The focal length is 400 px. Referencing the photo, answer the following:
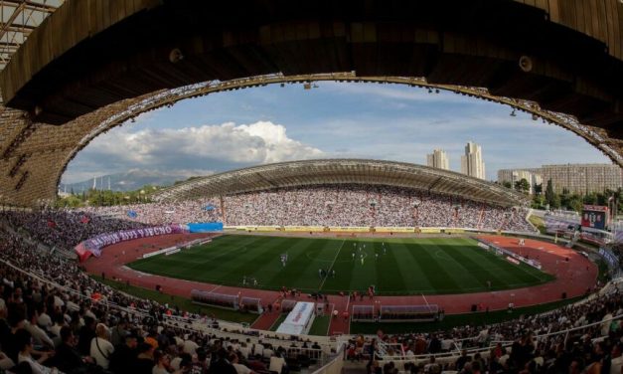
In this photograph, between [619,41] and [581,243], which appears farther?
[581,243]

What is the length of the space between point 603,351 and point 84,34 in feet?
26.4

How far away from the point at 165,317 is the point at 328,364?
11.0m

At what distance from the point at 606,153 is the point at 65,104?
47058mm

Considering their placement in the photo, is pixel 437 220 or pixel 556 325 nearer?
pixel 556 325

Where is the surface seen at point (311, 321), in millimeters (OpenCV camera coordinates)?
(0, 8003, 23625)

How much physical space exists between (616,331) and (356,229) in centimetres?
6485

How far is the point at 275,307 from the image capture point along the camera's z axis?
1062 inches

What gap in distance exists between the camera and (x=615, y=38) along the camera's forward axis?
3.80m

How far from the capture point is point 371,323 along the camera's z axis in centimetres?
2475

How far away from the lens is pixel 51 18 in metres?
4.46

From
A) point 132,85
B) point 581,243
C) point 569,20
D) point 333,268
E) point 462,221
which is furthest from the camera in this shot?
point 462,221

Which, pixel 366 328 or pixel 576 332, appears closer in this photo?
pixel 576 332

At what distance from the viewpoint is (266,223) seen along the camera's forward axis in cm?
7581

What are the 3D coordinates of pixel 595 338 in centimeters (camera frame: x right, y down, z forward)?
(575, 306, 804)

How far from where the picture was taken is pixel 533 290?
32.0 metres

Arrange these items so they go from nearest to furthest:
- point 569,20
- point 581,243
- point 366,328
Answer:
point 569,20, point 366,328, point 581,243

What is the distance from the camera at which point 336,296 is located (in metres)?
30.0

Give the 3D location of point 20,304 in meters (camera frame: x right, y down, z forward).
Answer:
(-4.56, 1.84, 6.22)

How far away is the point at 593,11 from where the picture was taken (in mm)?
3625

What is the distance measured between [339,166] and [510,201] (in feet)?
104

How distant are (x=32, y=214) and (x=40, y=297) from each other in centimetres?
5065

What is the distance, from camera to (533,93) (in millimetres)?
4664
